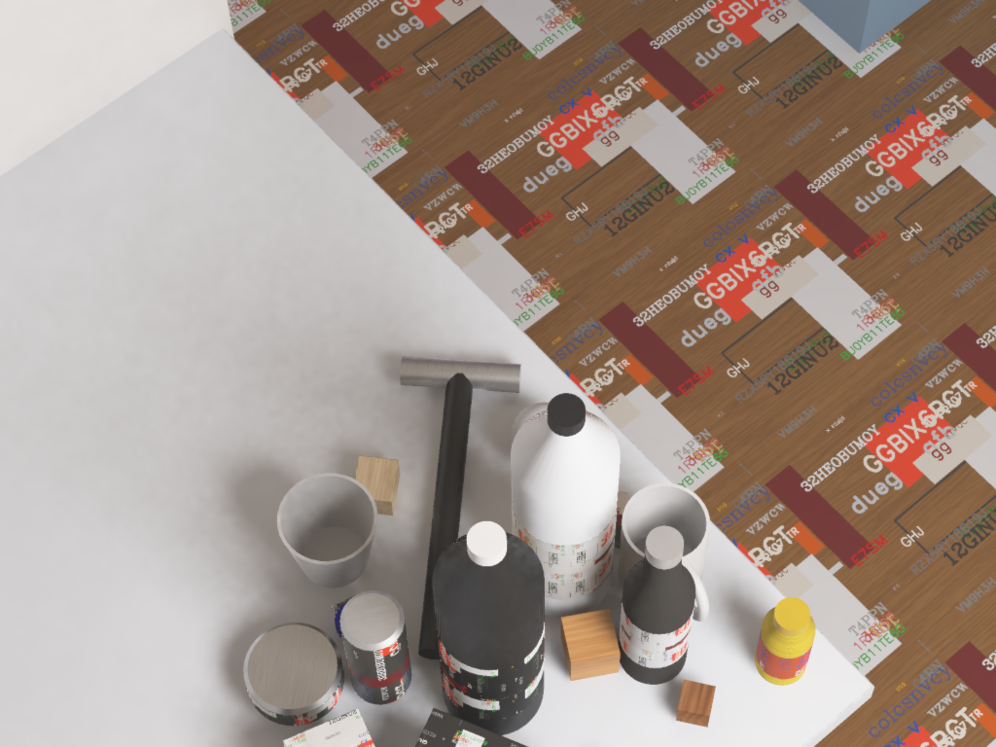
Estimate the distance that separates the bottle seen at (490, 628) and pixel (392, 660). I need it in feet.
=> 0.5 ft
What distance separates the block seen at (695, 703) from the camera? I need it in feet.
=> 6.6 ft
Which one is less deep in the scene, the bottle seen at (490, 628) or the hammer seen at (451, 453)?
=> The bottle
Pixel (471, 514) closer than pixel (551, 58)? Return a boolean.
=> True
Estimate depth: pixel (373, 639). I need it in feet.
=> 6.3 ft
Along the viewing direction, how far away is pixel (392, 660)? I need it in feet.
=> 6.4 ft
